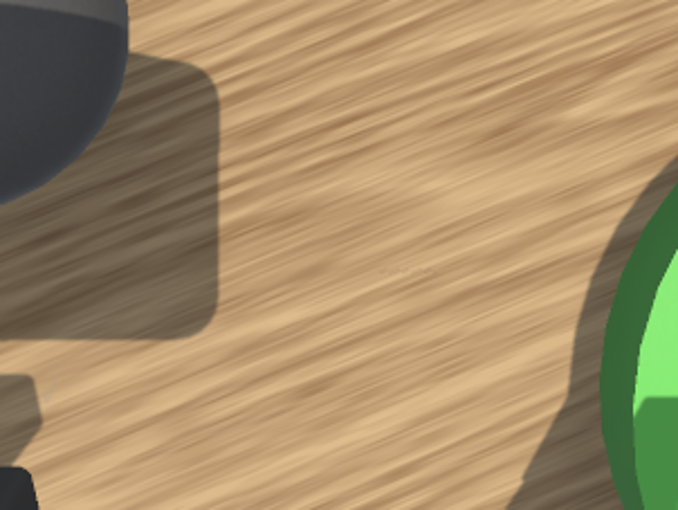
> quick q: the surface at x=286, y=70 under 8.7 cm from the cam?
no
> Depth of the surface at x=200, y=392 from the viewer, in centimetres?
17.3 cm
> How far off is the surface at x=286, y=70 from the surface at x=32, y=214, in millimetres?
48 mm
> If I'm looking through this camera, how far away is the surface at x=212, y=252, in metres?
0.171 m
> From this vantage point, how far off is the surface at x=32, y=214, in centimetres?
17.2 cm
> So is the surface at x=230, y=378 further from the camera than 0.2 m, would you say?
no
